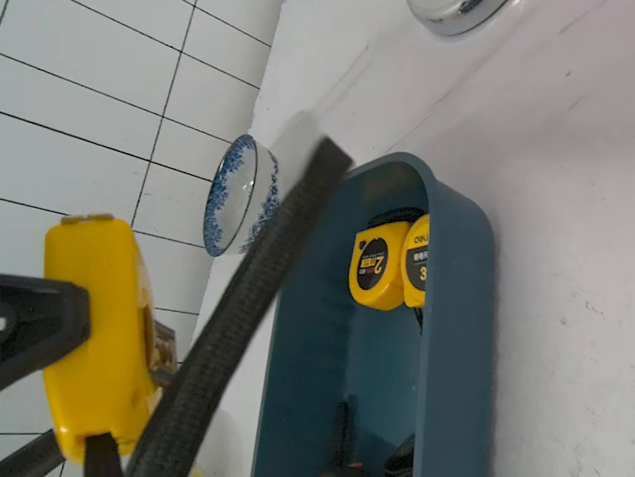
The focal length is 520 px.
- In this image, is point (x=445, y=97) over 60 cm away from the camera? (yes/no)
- no
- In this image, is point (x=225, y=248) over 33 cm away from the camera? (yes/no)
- yes
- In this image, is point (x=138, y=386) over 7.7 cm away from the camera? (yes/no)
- yes
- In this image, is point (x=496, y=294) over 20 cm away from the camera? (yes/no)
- yes
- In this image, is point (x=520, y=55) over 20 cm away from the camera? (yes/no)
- yes
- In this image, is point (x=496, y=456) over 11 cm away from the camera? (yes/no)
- yes
